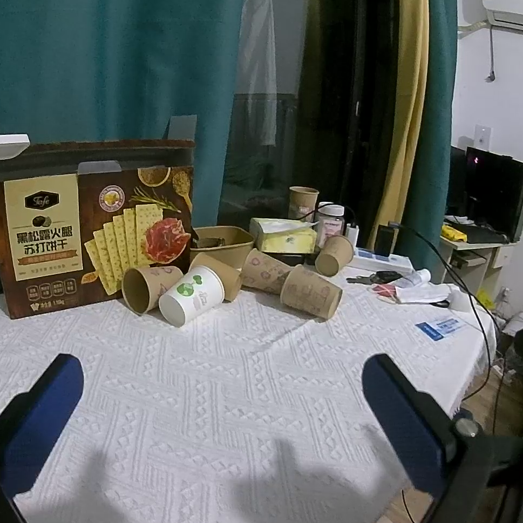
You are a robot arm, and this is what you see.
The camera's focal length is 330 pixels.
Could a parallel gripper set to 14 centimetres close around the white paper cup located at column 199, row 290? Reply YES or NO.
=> YES
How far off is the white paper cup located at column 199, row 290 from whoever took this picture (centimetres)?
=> 48.6 centimetres
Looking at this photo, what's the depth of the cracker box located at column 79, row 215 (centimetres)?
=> 45.4 centimetres
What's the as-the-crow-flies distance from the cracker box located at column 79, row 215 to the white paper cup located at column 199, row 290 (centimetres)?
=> 21.0 centimetres
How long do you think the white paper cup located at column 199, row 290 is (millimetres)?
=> 100 millimetres
